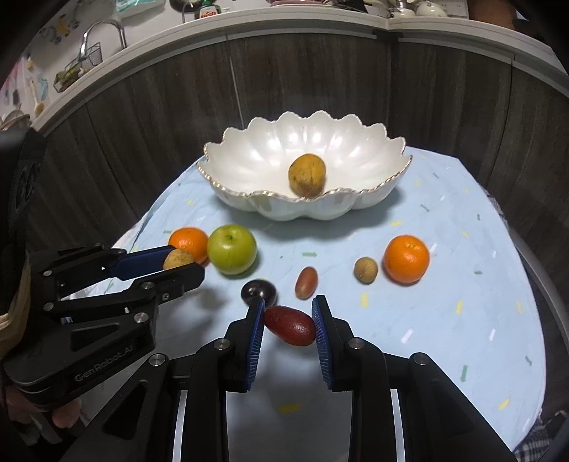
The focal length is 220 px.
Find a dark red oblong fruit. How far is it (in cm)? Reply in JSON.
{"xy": [293, 326], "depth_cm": 10.2}
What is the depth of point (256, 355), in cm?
8.4
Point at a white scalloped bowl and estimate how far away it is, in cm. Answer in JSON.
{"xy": [245, 169], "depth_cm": 32.9}
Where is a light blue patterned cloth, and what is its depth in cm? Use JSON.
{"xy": [471, 313], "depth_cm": 14.3}
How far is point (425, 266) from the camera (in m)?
0.164
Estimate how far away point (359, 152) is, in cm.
32.4
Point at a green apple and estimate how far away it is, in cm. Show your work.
Position in the image: (232, 246)
Opposite edges: (214, 230), (249, 267)
Size in the image = √((249 − 214)² + (267 − 230)²) = 51 px
True size ≈ 4.7 cm
Depth = focal length × true size / size in the image = 220 × 4.7 / 51 = 20.3 cm
